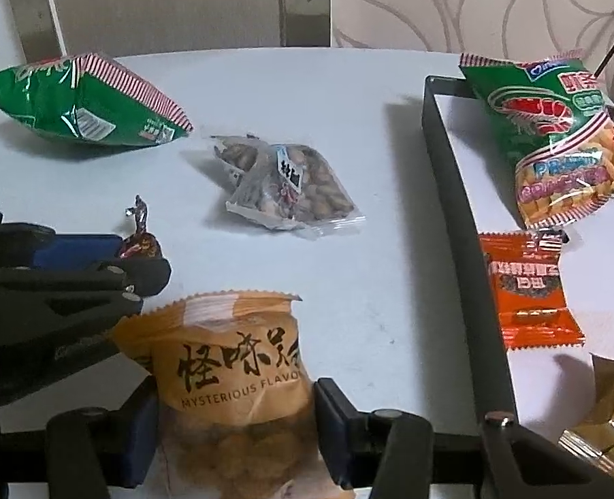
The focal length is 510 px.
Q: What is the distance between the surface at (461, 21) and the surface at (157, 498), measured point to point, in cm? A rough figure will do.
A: 61
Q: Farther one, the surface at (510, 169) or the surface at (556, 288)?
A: surface at (510, 169)
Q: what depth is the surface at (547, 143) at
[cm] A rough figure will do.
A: 29
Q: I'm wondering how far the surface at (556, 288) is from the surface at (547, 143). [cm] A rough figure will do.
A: 11
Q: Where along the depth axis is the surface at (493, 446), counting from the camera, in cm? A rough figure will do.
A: 8
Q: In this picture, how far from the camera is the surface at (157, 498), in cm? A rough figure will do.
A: 17
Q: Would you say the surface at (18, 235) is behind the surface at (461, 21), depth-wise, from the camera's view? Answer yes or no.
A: no
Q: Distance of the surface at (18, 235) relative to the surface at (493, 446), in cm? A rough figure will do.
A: 20
